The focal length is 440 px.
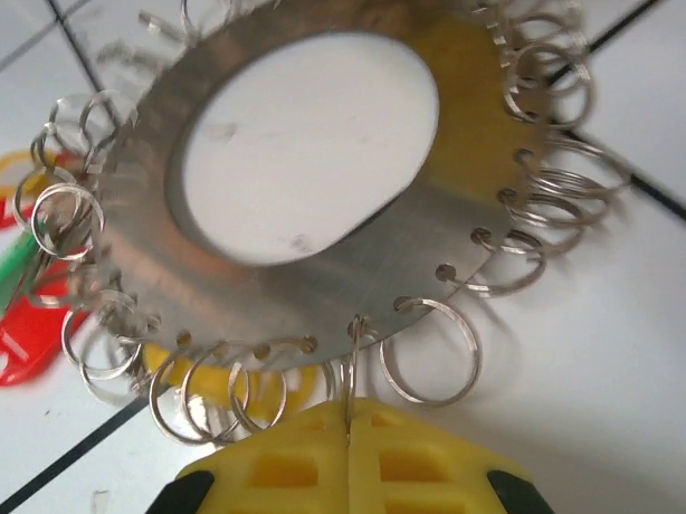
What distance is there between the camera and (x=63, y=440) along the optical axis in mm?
119

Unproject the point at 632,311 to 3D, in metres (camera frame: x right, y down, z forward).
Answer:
(0.060, 0.011, 0.090)

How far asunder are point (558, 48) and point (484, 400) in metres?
0.096

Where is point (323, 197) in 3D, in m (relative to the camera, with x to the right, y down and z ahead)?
(-0.006, -0.017, 0.125)

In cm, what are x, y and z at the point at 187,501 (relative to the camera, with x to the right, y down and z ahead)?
(-2.0, 3.2, 5.7)

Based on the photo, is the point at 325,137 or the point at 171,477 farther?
the point at 325,137

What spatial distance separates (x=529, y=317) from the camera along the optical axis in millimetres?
96

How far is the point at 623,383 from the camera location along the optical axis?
0.086 m

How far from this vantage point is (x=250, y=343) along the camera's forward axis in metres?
0.107

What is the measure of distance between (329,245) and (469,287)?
38mm

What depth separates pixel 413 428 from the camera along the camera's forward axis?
0.076 m

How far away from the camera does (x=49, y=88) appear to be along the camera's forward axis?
0.632ft

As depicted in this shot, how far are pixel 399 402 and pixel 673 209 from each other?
73 millimetres

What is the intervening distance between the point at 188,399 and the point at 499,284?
0.081 meters

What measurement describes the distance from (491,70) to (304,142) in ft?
0.186

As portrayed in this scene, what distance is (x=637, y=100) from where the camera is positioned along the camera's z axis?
0.108 meters

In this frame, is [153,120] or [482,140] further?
[153,120]

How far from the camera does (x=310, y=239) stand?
0.395 ft

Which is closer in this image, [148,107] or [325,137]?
[325,137]

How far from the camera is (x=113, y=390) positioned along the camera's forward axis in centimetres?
12.1

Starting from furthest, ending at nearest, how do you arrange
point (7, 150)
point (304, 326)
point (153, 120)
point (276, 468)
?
point (7, 150) → point (153, 120) → point (304, 326) → point (276, 468)

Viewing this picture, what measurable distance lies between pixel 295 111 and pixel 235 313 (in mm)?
69

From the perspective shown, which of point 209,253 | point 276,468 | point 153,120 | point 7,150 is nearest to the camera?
point 276,468
